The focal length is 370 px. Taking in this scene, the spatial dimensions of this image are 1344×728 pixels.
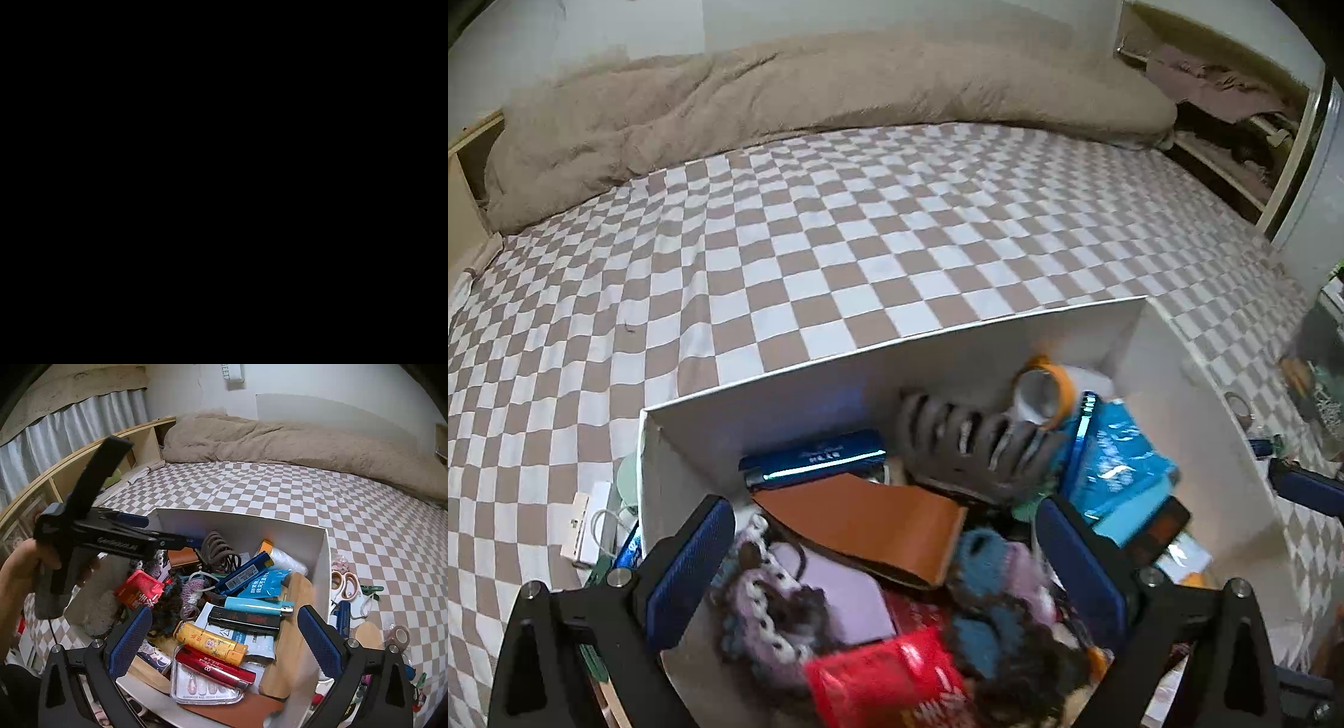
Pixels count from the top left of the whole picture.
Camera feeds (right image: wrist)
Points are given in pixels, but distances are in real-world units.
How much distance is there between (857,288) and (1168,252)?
53.0cm

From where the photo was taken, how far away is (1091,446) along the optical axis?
7.16 inches

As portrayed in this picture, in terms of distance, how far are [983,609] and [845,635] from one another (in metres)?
0.06

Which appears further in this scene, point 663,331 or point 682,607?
point 663,331

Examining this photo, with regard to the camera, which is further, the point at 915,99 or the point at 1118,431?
the point at 915,99

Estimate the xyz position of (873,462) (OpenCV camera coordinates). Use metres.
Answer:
(-0.012, 0.053, 0.193)

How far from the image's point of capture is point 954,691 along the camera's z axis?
112 mm

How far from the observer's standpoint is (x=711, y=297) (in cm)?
33.6

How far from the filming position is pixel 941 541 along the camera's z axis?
14.4 centimetres

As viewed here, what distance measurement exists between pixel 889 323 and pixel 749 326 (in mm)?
130

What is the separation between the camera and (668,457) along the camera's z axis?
146 millimetres

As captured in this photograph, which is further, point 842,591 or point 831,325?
point 831,325

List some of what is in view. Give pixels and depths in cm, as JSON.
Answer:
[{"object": "white charger", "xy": [586, 523], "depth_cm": 17.5}, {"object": "white box", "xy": [946, 343], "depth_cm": 17.8}, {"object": "red packet", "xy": [892, 691], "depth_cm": 10.8}, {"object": "beige duvet", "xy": [795, 104], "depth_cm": 58.7}]

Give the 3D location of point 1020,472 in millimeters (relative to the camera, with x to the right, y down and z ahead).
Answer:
(59, 50, 161)

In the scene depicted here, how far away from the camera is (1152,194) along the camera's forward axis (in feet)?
2.08

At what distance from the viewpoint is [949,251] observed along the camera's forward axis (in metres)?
0.40

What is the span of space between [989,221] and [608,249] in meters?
0.53

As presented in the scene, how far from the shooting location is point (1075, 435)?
0.18 metres
